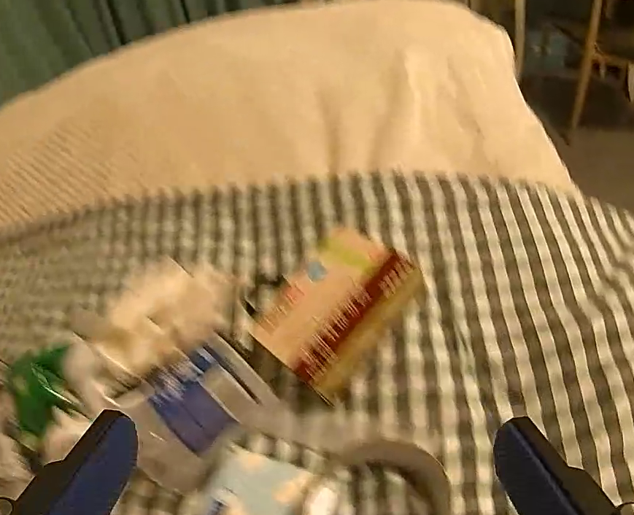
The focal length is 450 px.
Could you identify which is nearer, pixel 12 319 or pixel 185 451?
pixel 185 451

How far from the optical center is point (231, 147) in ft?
1.465

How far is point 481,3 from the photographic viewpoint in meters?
1.751

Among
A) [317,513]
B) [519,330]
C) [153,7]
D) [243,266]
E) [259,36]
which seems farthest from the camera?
[153,7]

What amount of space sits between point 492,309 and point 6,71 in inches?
70.75

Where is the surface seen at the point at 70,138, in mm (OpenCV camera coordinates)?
(-303, -151, 485)

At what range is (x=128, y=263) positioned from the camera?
15.07 inches

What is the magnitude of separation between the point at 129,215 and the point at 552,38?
2041mm

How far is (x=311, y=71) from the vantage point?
1.640 ft

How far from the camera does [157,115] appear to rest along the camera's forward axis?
47.9 centimetres

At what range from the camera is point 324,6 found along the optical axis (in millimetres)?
595

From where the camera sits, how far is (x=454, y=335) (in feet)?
0.924

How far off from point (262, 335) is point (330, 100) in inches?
11.42

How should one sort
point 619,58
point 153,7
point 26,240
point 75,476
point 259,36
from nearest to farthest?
point 75,476, point 26,240, point 259,36, point 619,58, point 153,7

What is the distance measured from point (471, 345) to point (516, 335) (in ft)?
0.101

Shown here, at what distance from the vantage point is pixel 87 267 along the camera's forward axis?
15.22 inches

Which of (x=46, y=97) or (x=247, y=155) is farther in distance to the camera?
(x=46, y=97)

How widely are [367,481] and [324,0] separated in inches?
70.64

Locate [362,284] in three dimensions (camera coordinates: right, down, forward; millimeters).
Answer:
(29, 17, 284)

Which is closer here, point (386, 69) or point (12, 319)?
point (12, 319)

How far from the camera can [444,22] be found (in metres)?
0.555

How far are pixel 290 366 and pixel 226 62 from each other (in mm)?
407

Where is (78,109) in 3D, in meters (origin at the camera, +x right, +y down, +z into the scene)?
(-0.310, -0.198, 0.508)
